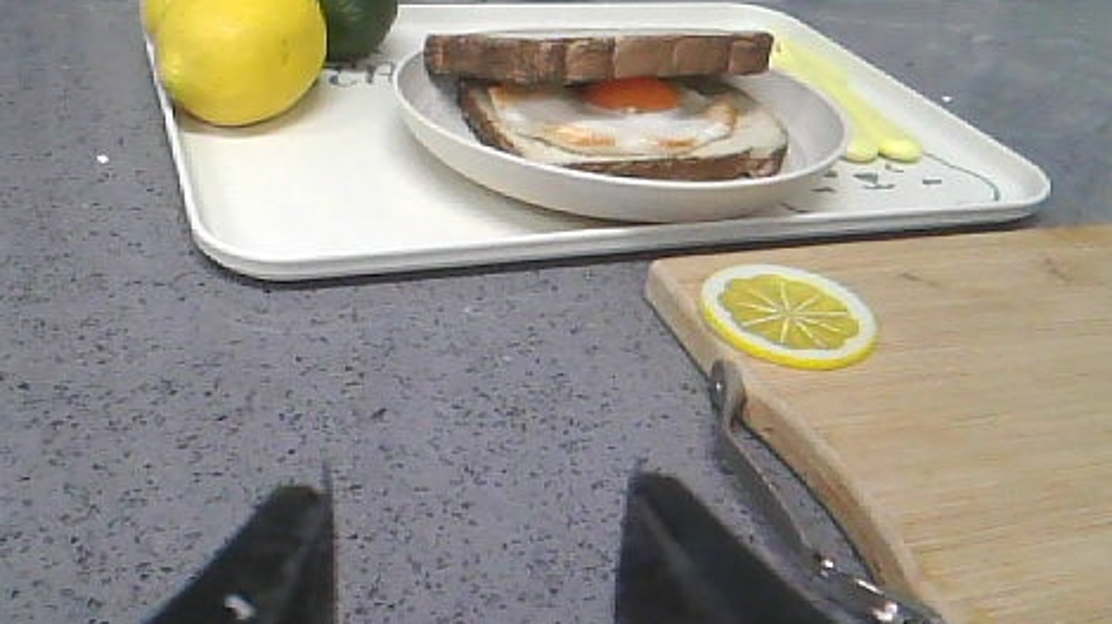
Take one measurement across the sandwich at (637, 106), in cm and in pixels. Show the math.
Physical size ~ 14.0 cm
Endpoints: (457, 106), (763, 106)
Apparent size = 763 - 457 = 306 px
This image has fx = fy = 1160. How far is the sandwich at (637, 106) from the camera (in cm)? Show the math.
Distance = focal length * physical size / apparent size = 1160 * 14.0 / 306 = 53.1 cm
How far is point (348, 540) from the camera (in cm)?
30.6
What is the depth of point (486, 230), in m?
0.45
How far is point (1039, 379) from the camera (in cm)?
37.4
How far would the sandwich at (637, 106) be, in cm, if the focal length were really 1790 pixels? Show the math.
Distance = focal length * physical size / apparent size = 1790 * 14.0 / 306 = 81.9 cm
